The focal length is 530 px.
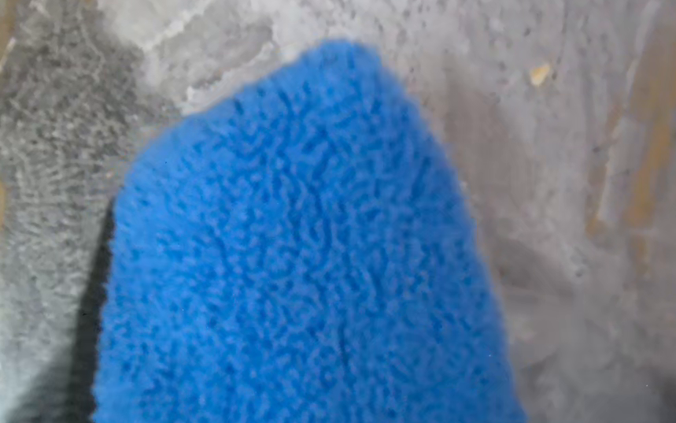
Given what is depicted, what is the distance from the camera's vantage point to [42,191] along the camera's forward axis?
0.095 m

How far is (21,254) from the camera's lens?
93mm

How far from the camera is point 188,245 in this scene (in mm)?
74

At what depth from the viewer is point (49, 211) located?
9.5cm

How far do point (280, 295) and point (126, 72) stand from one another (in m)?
0.056

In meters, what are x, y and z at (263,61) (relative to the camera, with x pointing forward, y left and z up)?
(0.105, 0.015, 0.026)

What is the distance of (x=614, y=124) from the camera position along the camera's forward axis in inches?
4.53

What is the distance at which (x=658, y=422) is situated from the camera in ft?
0.358

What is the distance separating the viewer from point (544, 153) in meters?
0.112

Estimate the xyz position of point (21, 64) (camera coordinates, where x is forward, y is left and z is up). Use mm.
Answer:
(97, 59, 25)

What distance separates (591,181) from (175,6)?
8.6 centimetres

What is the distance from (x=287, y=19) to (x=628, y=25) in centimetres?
6.7

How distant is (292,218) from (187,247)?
0.61 inches

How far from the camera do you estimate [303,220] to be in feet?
0.246

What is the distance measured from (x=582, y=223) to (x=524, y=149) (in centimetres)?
1.8

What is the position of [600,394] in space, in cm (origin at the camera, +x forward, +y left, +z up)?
(10.8, -5.2, -3.5)

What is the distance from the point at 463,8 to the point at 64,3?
7.5cm

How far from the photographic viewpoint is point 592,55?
0.116 m
